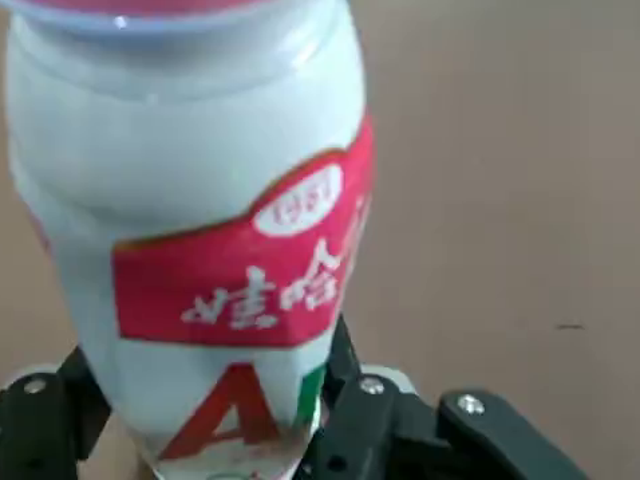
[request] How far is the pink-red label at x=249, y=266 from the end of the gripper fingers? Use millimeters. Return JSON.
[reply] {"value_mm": 100}
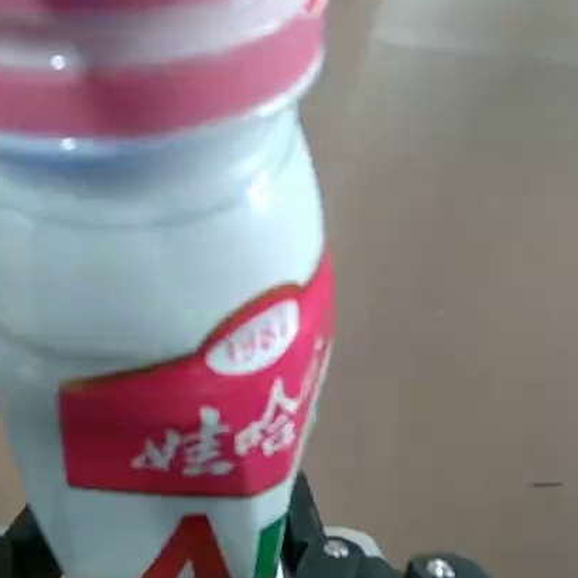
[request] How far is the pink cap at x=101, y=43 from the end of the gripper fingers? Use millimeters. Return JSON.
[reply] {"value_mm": 133}
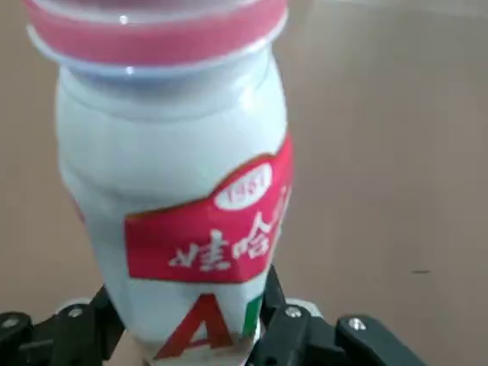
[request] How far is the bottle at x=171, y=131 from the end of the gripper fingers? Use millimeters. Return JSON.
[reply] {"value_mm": 117}
